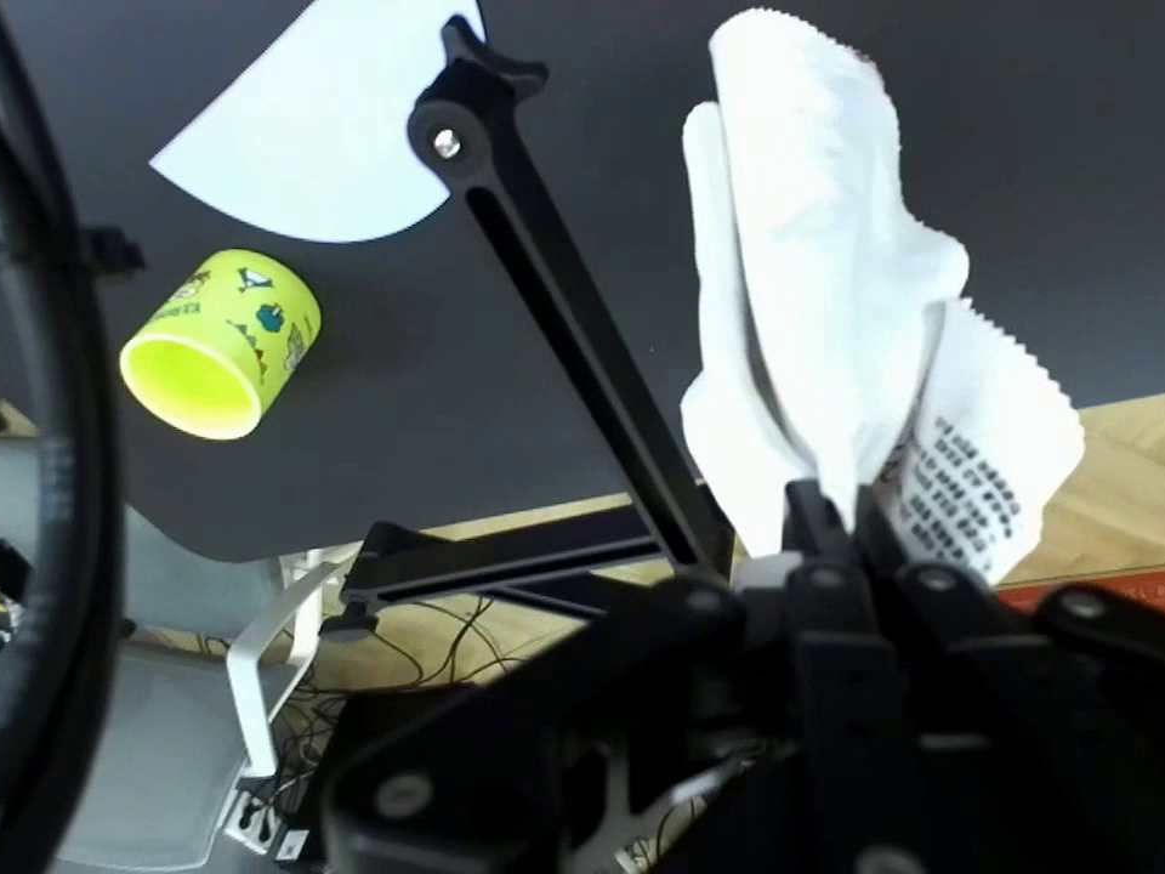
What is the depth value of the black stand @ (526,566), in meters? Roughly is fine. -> 0.47
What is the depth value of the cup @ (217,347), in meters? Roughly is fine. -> 0.54
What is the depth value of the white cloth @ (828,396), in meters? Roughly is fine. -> 0.16
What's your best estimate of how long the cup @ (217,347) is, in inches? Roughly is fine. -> 5
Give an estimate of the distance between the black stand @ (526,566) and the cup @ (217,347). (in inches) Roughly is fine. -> 10
